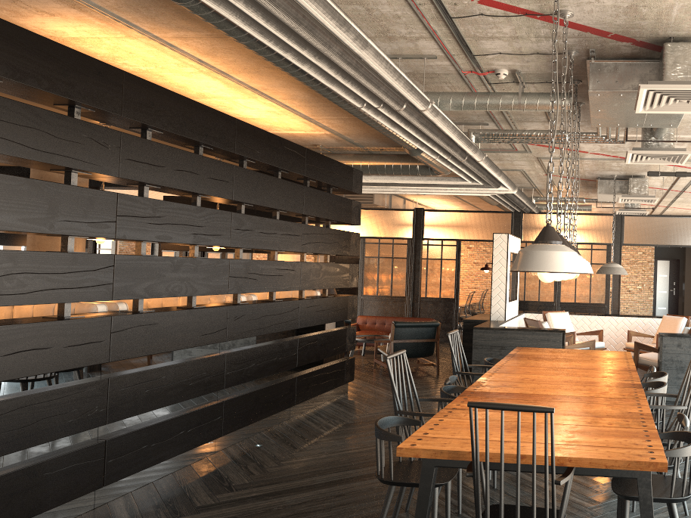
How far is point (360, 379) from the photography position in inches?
355

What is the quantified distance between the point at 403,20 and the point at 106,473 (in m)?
3.38

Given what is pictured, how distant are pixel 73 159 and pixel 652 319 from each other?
29.9ft

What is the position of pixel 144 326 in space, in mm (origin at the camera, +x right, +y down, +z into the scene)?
(-1268, 450, 4844)

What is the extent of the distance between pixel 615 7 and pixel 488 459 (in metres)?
2.59

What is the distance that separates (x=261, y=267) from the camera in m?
6.14

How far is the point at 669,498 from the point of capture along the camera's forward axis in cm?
275

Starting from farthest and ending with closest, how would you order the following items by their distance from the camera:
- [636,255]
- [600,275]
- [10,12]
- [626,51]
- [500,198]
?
[636,255]
[600,275]
[500,198]
[10,12]
[626,51]

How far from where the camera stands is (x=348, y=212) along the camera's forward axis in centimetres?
785

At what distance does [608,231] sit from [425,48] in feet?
26.4

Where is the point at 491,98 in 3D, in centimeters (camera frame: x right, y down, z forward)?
(111, -126, 485)

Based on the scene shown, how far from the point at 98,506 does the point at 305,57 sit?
308cm

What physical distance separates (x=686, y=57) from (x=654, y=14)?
42 centimetres

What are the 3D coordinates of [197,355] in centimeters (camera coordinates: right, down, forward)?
(-107, 75, 547)

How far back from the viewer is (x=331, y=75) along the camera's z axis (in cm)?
407

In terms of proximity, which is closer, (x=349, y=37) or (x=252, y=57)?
(x=349, y=37)

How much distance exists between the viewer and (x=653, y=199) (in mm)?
8562

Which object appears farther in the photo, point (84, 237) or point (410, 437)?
point (84, 237)

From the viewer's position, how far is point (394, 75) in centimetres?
392

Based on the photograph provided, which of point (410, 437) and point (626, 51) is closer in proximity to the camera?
point (410, 437)

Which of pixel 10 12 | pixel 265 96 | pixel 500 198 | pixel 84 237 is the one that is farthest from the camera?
pixel 500 198

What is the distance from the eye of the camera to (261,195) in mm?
6102

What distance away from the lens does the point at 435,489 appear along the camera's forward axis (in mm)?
3244
